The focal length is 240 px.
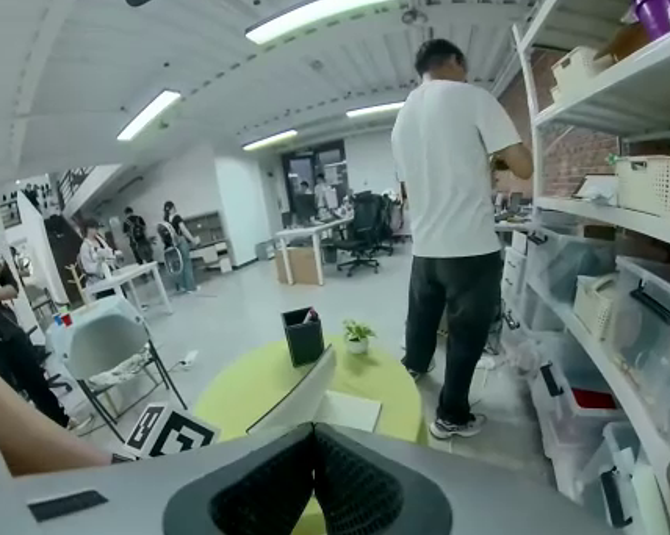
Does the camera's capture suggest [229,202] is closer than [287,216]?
No

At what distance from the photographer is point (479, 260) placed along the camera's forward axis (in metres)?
0.756

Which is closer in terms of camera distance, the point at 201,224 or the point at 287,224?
the point at 287,224

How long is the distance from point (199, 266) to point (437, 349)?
15.007 ft

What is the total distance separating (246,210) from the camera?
15.518ft

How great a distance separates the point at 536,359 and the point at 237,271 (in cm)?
444.2

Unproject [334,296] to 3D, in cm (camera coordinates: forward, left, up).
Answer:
(265.9, 0.7, -32.4)

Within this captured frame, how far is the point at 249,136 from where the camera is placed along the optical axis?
14.451ft

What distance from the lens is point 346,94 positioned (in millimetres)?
3669

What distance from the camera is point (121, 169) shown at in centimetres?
355.8

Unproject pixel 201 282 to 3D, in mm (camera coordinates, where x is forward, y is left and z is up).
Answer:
(3956, 2444, -214)

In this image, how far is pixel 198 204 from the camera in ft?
13.812

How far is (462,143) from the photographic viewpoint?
70.4 centimetres

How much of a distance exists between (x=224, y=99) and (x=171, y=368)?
347.2 centimetres

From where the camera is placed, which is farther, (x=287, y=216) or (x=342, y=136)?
(x=342, y=136)

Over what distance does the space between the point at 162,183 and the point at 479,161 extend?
5.604 meters

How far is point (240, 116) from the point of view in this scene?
358.6 centimetres

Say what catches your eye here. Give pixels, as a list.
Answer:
- notebook [304, 393]
